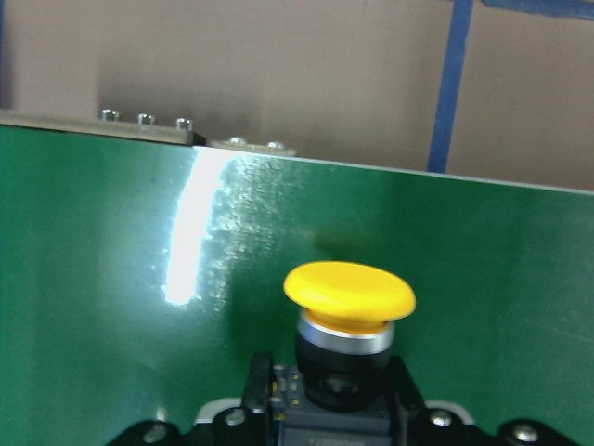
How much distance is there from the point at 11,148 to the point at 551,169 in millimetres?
261

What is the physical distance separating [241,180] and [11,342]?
120 millimetres

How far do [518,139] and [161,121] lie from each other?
19.6cm

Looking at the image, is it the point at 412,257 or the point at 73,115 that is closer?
the point at 412,257

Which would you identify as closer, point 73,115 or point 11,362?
point 11,362

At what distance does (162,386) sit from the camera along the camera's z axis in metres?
0.182

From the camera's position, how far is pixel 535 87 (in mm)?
234

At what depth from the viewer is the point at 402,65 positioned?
0.761ft

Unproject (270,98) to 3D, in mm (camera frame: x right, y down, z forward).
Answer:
(-18, -68, 235)

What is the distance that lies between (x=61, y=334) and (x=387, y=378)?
0.445 feet

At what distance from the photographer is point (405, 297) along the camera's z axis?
0.445 ft

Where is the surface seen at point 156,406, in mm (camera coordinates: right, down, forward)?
(-63, 78, 184)

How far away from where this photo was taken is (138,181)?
169 mm

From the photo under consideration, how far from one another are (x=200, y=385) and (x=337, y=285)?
0.086 metres

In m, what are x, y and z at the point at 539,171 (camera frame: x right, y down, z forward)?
(0.130, -0.029, 0.240)

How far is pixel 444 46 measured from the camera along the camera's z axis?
23.0 centimetres

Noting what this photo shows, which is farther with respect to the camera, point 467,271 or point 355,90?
point 355,90

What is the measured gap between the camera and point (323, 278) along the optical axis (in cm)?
13.9

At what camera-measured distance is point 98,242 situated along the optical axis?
0.174 metres

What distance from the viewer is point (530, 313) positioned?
17.1 centimetres

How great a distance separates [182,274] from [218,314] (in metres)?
0.022
